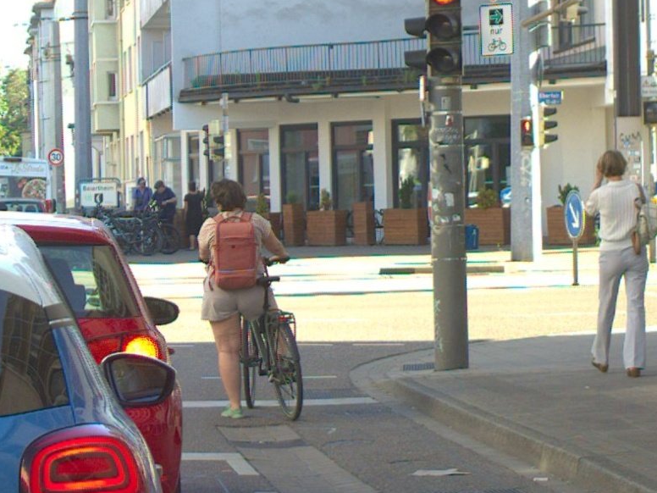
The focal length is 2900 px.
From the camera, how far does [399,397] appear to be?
2169 cm

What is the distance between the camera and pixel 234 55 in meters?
74.1

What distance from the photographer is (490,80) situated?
65697 mm

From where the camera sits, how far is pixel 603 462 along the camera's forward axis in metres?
15.0

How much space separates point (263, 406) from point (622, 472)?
606 centimetres

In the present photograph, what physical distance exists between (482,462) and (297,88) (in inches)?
2086

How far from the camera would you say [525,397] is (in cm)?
1940

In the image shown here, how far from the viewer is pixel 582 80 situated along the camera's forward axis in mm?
64615

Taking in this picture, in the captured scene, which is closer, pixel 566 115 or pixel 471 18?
pixel 566 115

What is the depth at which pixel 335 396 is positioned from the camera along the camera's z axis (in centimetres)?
2161

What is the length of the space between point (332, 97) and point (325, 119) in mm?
796

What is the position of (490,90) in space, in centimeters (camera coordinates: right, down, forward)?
(384, -368, 6910)

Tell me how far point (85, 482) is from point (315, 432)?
44.7ft

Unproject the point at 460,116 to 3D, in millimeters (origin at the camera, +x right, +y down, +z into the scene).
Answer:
(3166, -3101, 70025)

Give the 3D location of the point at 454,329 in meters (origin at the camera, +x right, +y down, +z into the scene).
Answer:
(1.30, 0.84, 30.10)

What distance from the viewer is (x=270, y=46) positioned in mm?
73878

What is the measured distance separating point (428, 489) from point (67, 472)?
9569 mm

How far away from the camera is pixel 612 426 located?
56.3 ft

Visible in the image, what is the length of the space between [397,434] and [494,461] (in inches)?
81.5
